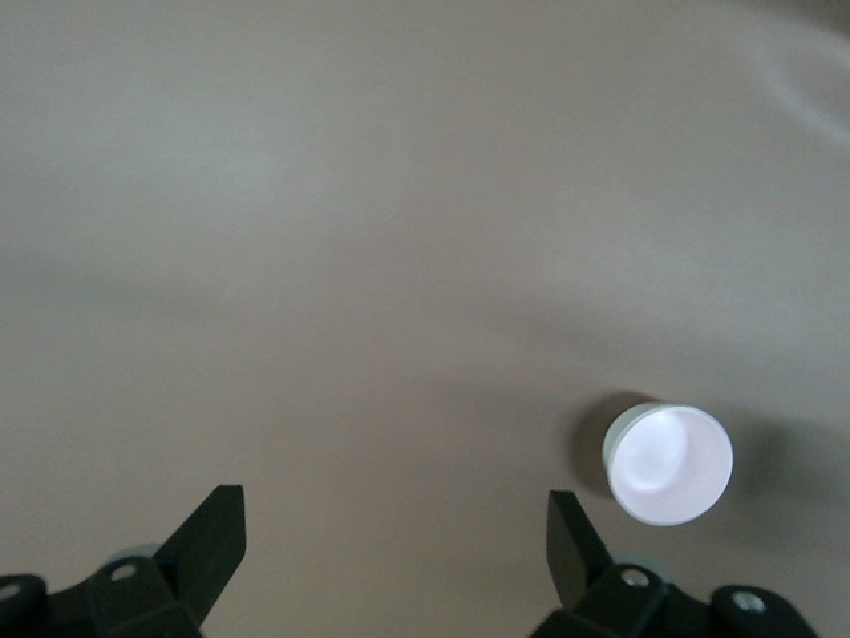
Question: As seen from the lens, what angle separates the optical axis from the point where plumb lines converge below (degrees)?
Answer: 8

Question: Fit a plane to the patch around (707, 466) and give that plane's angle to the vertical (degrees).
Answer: 49

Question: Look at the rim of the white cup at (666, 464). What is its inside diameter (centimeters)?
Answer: 11

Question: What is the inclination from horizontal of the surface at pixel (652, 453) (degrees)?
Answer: 5

